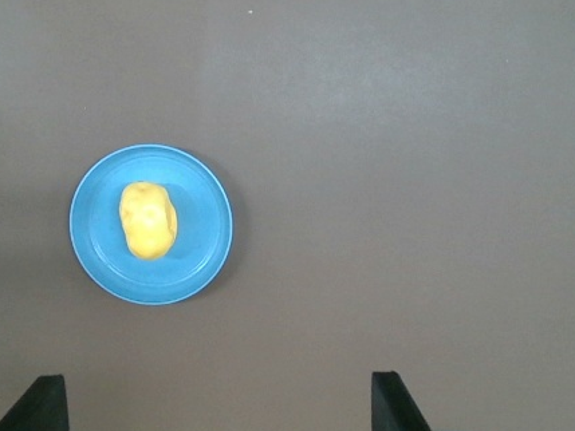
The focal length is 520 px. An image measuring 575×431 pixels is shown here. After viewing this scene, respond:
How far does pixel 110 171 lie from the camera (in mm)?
619

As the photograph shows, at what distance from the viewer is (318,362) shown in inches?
26.94

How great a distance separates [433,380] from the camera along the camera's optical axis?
696 mm

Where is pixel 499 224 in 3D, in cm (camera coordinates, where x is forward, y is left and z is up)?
(66.5, -26.3, -1.0)

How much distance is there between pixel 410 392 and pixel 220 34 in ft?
1.697

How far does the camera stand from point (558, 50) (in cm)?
63.2

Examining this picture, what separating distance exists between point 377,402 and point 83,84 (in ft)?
1.894

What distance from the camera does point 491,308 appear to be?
0.683 m

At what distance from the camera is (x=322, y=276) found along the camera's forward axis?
2.183 ft

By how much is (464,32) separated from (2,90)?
1.855 feet

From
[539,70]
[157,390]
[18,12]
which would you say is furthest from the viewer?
[157,390]

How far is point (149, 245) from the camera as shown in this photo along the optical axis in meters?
0.592

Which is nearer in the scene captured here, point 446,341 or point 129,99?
point 129,99

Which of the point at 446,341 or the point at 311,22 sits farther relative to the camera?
the point at 446,341

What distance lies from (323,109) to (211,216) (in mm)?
190

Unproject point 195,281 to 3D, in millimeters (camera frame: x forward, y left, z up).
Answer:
(642, 116, -82)

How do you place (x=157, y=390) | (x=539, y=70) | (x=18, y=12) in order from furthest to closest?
1. (x=157, y=390)
2. (x=539, y=70)
3. (x=18, y=12)

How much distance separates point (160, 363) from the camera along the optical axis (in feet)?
2.212

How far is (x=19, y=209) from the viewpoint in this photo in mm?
632

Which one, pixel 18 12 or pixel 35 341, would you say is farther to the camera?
pixel 35 341

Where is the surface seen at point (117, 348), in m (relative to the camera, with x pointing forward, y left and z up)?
(0.668, 0.222, -0.173)

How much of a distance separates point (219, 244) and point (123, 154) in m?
0.159

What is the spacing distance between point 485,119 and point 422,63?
104mm
